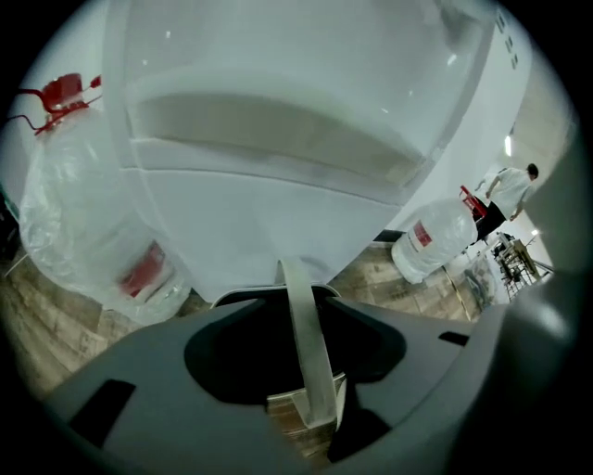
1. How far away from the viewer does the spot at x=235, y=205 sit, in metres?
0.100 metres
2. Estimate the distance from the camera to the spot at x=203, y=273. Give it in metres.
0.175 metres
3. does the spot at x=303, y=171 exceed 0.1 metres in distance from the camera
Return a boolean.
False
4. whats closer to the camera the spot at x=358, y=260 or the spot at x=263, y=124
The spot at x=263, y=124
